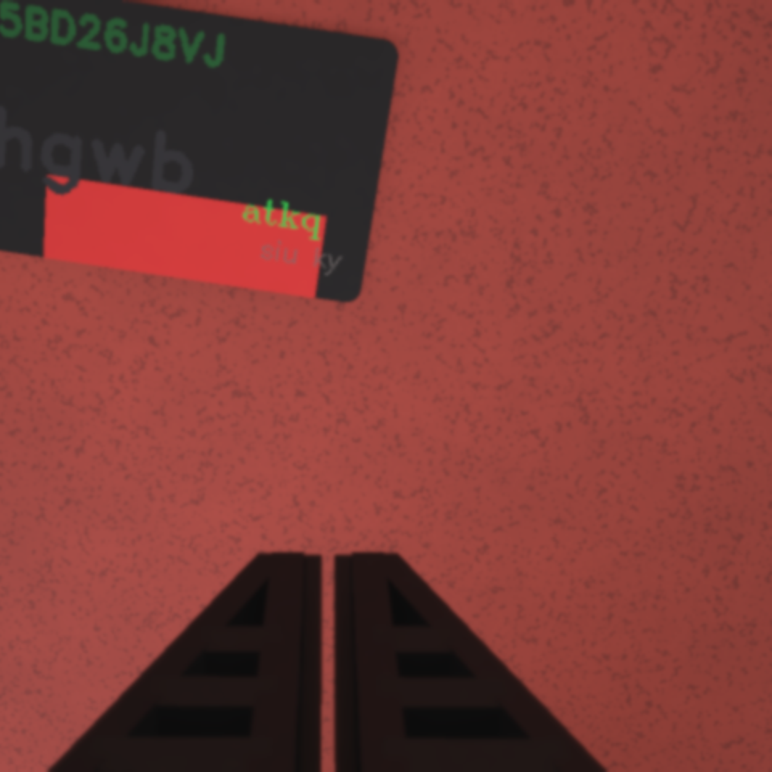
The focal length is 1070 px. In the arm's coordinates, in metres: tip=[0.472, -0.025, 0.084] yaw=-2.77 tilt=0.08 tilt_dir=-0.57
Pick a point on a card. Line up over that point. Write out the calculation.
Card: pixel (172, 142)
Spot straight below the gripper: (359, 252)
Error right in the image ≈ -0.038 m
Error up in the image ≈ 0.023 m
Image right, in the arm's axes = (cos(yaw), sin(yaw)) = (cos(-2.77), sin(-2.77)) = (-0.932, -0.363)
Image up, in the arm's axes = (-sin(yaw), cos(yaw)) = (0.363, -0.932)
Move = error right × image right + error up × image up = -0.038 × (-0.932, -0.363) + 0.023 × (0.363, -0.932) = (0.044, -0.008) m
Target = tip + move = (0.472, -0.025) + (0.044, -0.008) = (0.516, -0.033) m
Length of the move = √(0.044² + (-0.008)²) = 0.045 m
Lined up before moving (within 0.02 m)? 0.045 ≥ 0.02, so no
